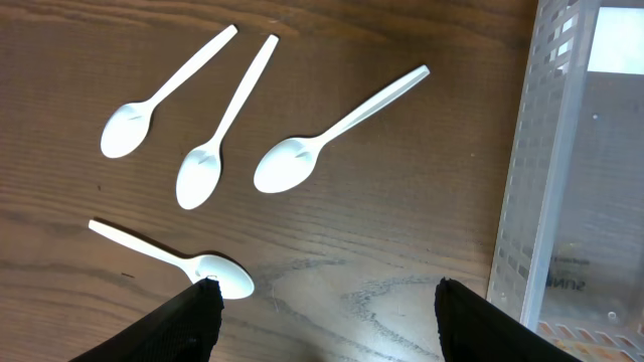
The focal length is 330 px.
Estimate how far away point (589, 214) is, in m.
0.24
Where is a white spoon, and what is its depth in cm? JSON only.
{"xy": [199, 171], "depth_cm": 28.6}
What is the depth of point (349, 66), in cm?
26.3
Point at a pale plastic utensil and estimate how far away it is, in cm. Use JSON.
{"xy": [213, 266], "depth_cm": 29.1}
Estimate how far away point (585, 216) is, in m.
0.24
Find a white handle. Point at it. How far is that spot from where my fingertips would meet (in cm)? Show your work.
Where the fingertips would meet: pixel (321, 297), depth: about 9.5 cm
White handle: pixel (219, 40), depth: about 27.6 cm
Forward = object depth - fingertip depth = 27.6 - 9.5 = 18.1 cm
Right of the fingertips: about -8.8 cm
Down from the fingertips: about -15.3 cm
Total distance = sqrt(forward^2 + right^2 + down^2) = sqrt(18.1^2 + (-8.8)^2 + (-15.3)^2) = 25.3 cm
